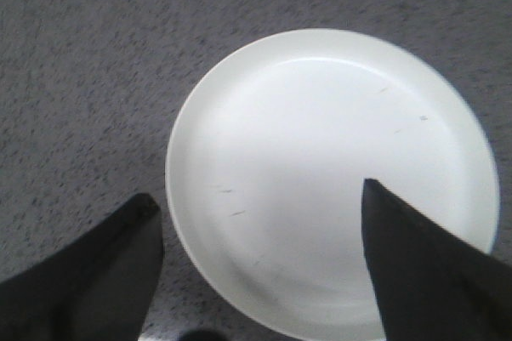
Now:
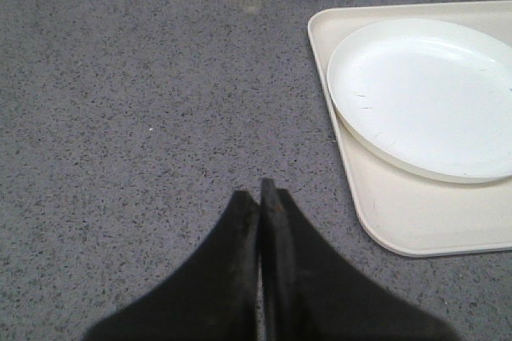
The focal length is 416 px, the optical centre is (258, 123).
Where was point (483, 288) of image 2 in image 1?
out of view
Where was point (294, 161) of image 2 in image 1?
hidden
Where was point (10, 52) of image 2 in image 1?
[124, 1]
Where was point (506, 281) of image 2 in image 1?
out of view
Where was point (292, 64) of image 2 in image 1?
[496, 92]
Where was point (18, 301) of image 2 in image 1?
out of view
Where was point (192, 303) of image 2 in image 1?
on the gripper
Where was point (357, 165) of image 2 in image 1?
out of view
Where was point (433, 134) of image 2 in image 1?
out of view
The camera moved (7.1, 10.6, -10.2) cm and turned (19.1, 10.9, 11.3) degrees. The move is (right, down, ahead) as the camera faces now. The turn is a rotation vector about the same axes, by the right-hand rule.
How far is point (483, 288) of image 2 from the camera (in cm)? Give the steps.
In image 1: out of view, so can't triangulate
Depth ≈ 25.5 cm
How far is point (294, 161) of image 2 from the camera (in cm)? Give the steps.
In image 1: hidden, so can't triangulate
Depth ≈ 31.7 cm
